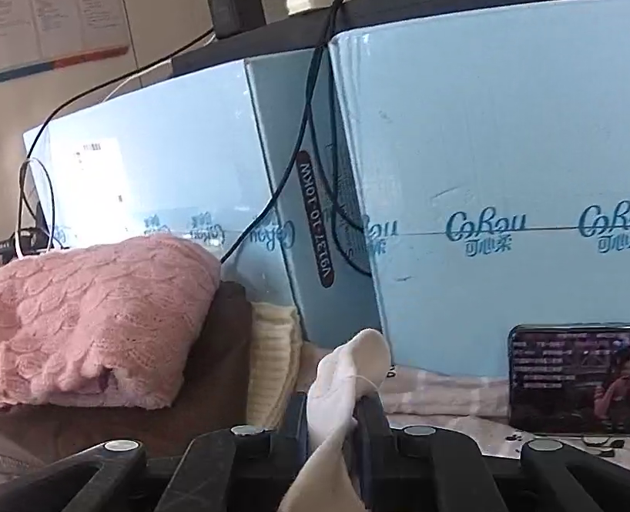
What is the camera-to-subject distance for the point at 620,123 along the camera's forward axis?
29.9 centimetres

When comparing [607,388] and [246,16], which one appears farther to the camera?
[246,16]

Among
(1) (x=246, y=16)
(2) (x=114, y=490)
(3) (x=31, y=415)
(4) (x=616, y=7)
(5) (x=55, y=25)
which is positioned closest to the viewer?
(2) (x=114, y=490)

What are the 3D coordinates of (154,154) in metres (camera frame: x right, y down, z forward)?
(-0.153, -0.097, 0.530)

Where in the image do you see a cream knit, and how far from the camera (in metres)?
[273, 364], 0.443 metres

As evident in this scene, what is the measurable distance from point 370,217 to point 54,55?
216.9 cm

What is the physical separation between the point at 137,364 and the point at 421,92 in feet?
0.816

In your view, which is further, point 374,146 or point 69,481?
point 374,146

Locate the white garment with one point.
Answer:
[338, 395]

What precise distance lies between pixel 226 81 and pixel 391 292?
204 millimetres

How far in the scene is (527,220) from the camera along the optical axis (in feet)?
1.133

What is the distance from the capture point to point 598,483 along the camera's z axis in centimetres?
7.4

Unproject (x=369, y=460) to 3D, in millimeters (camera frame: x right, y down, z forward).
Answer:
(10, 36, 97)

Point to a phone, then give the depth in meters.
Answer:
[624,379], 0.328 meters

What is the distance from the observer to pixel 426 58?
1.106ft

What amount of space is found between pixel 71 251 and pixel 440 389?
0.314 m

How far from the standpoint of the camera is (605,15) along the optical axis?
279 mm

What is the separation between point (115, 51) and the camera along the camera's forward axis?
2322 mm

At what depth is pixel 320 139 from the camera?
0.474 meters

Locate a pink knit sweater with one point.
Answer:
(92, 322)

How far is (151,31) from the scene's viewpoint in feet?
8.102

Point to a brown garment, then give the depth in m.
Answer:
(222, 341), 0.428 m
